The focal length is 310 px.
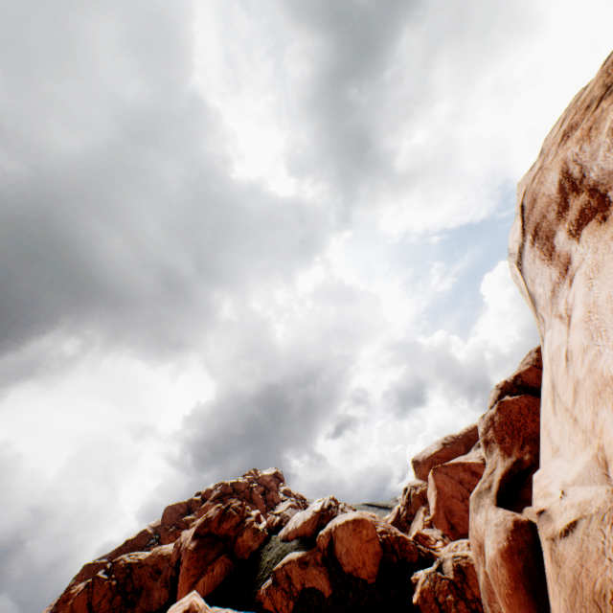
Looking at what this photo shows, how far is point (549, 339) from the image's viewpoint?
290 inches

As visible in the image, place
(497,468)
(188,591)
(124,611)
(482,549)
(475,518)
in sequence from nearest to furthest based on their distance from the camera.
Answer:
(482,549) < (475,518) < (497,468) < (188,591) < (124,611)

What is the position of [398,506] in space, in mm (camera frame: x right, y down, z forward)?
(22938, 49559, 76062)

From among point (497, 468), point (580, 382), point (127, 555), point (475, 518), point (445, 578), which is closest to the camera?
point (580, 382)

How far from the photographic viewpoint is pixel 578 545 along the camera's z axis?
15.2ft

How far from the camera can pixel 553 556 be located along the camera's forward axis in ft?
16.5

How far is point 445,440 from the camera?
71.9 m

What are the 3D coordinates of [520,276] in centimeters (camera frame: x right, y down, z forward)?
(674, -95, 966)

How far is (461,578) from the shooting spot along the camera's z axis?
22.4 m

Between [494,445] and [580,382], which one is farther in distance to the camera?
[494,445]

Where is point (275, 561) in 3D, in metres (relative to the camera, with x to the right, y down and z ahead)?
(-3.56, 29.23, 35.09)

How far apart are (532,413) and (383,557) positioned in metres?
24.0

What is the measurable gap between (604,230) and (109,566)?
252 ft

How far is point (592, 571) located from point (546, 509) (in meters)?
1.49

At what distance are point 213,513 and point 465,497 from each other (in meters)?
42.3

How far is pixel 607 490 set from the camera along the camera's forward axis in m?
4.67

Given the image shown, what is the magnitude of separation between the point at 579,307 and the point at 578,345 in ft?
3.12

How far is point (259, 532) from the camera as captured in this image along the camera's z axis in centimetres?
4141

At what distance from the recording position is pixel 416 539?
41.0 metres

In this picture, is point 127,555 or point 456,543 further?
point 127,555

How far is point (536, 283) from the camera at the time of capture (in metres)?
8.42

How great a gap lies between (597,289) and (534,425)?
10.3 meters

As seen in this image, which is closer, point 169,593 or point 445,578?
point 445,578
